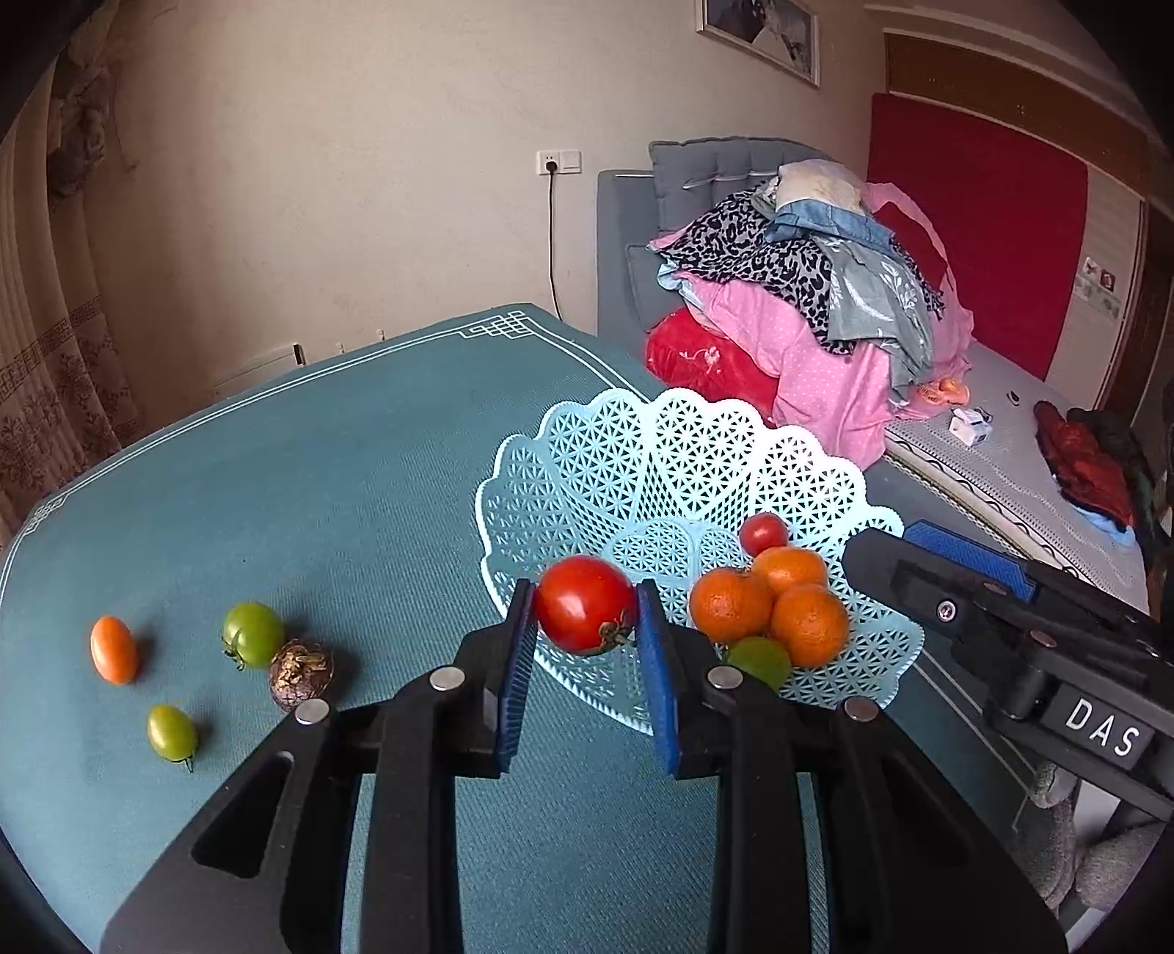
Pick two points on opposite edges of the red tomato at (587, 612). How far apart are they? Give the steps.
Actual size ≈ 2.7 cm
Edges: (573, 555), (598, 654)
Apparent size = sqrt((598 - 573)^2 + (654 - 555)^2) = 102 px
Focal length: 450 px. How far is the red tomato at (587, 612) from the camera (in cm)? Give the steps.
Depth = focal length * actual size / apparent size = 450 * 2.7 / 102 = 11.9 cm
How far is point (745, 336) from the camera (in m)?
1.256
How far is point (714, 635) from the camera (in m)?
0.184
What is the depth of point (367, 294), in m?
1.199
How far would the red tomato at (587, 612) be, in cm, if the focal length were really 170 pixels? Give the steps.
Depth = focal length * actual size / apparent size = 170 * 2.7 / 102 = 4.5 cm
